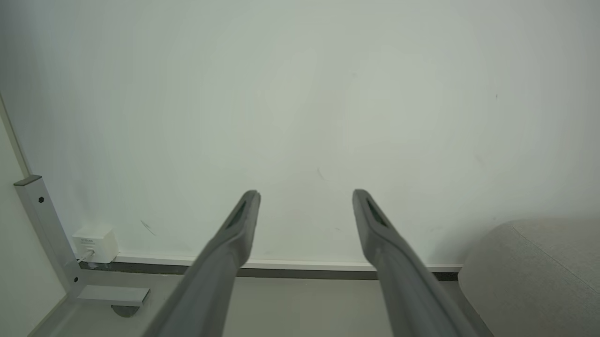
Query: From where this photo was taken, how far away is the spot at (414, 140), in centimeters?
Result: 55.9 centimeters.
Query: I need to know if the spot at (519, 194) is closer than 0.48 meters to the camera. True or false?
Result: False.
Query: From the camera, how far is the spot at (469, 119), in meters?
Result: 0.542 meters.
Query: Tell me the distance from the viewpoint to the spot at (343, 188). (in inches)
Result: 23.8 inches.
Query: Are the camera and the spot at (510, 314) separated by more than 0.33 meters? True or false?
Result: True.
